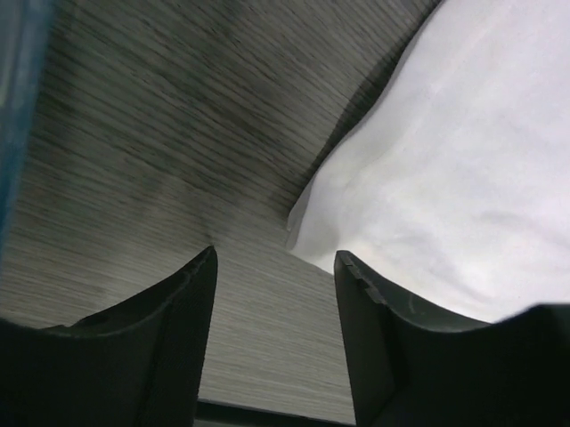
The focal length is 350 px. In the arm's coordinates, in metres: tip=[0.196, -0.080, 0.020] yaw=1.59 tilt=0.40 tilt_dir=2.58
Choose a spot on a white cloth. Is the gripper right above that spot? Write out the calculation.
White cloth: at (443, 190)
Spot straight below the gripper: (271, 241)
Offset right in the picture ≈ 0.082 m
Offset up in the picture ≈ 0.017 m
Picture right, in the arm's axes = (cos(yaw), sin(yaw)) = (cos(1.59), sin(1.59)) = (-0.019, 1.000)
Picture up, in the arm's axes = (-sin(yaw), cos(yaw)) = (-1.000, -0.019)
Move = offset right * picture right + offset up * picture up = 0.082 * (-0.019, 1.000) + 0.017 * (-1.000, -0.019) = (-0.019, 0.082) m
Target = tip + move = (0.196, -0.080) + (-0.019, 0.082) = (0.177, 0.002) m
Distance to move = sqrt((-0.019)^2 + 0.082^2) = 0.084 m
Lined up (within 0.02 m)? 0.084 >= 0.02, so no
